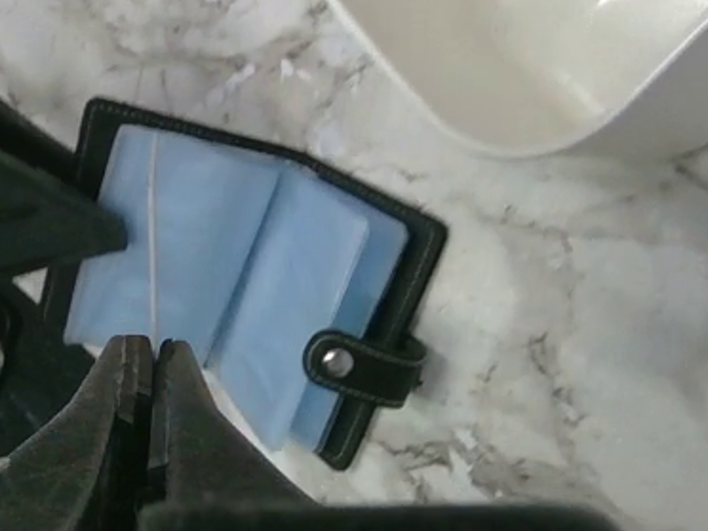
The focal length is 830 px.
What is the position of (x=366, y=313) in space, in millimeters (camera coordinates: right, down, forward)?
(3, 17, 302)

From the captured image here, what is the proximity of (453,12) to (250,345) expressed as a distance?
144mm

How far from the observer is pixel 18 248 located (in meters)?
0.291

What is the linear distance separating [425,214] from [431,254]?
1.5 cm

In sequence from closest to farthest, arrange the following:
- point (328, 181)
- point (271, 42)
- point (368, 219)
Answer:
point (368, 219) < point (328, 181) < point (271, 42)

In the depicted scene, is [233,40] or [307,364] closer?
[307,364]

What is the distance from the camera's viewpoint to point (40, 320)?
1.486ft

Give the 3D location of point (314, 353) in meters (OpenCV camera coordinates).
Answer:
(-0.015, 0.031, 0.296)

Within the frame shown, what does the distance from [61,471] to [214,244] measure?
235 mm

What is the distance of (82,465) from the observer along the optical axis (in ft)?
0.273

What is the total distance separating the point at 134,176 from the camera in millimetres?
305

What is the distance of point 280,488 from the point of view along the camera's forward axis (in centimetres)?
8.3

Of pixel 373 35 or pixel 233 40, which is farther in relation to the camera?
pixel 233 40

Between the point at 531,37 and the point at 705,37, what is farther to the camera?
the point at 531,37

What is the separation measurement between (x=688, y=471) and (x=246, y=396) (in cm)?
15.5

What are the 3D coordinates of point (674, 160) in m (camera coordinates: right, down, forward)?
(0.087, -0.029, 0.251)

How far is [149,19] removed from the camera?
1.253 ft

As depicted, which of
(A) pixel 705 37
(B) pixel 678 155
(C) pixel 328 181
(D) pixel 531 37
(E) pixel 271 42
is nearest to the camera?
(A) pixel 705 37

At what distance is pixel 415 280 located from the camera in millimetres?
295

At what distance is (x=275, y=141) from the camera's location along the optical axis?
13.33 inches

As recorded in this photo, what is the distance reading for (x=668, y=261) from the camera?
253 mm

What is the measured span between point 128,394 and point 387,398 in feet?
0.634

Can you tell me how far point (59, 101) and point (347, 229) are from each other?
222 mm
